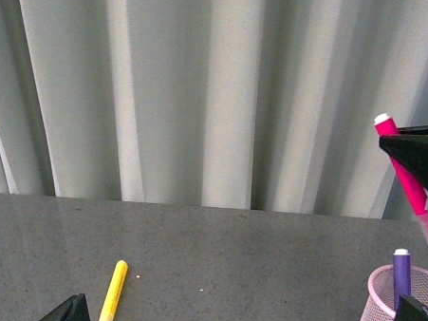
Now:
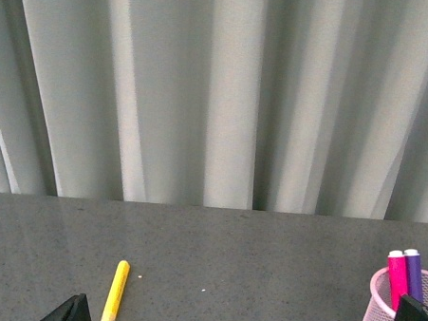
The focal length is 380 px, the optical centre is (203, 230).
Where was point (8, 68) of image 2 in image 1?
[5, 69]
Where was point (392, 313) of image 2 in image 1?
[390, 312]
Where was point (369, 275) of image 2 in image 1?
[367, 274]
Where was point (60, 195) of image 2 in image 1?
[58, 195]
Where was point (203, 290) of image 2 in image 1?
[201, 289]
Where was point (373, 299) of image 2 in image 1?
[371, 298]
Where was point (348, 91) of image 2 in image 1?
[346, 90]
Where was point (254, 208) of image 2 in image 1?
[253, 207]
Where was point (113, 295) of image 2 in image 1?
[111, 295]
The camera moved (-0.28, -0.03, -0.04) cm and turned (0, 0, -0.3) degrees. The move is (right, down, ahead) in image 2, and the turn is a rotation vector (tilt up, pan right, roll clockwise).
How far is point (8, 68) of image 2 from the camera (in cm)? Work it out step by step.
Same point in image 1: (5, 69)
Lens distortion: small
With the camera's turn undone = (5, 69) rotated by (0, 0, 0.3) degrees = (6, 68)
Shift in x = 6 - 8 = -2 px, too small to triangulate
Depth by eye ≈ 57.6 cm
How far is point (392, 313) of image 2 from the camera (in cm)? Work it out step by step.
Same point in image 1: (390, 312)
Lens distortion: small
With the camera's turn undone = (390, 312) rotated by (0, 0, 0.3) degrees = (390, 313)
Shift in x = 390 - 392 = -2 px, too small to triangulate
Depth by eye ≈ 32.8 cm
